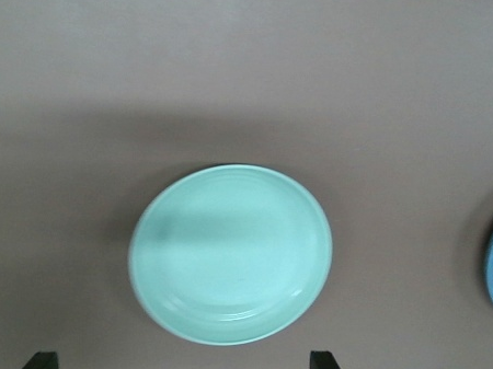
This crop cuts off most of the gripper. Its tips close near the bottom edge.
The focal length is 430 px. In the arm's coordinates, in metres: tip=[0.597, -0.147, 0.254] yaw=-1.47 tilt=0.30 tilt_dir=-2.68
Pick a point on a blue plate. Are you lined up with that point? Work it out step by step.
Blue plate: at (229, 252)
Where the gripper would land: (171, 167)
Error right in the picture ≈ 0.054 m
Error up in the picture ≈ -0.092 m
Picture right, in the arm's axes = (cos(yaw), sin(yaw)) = (cos(-1.47), sin(-1.47)) = (0.101, -0.995)
Picture up, in the arm's axes = (-sin(yaw), cos(yaw)) = (0.995, 0.101)
Move = error right × picture right + error up × picture up = 0.054 × (0.101, -0.995) + (-0.092) × (0.995, 0.101) = (-0.086, -0.063) m
Goal = tip + move = (0.597, -0.147) + (-0.086, -0.063) = (0.511, -0.210) m
Length of the move = √((-0.086)² + (-0.063)²) = 0.107 m
Lined up (within 0.02 m)? 0.107 ≥ 0.02, so no
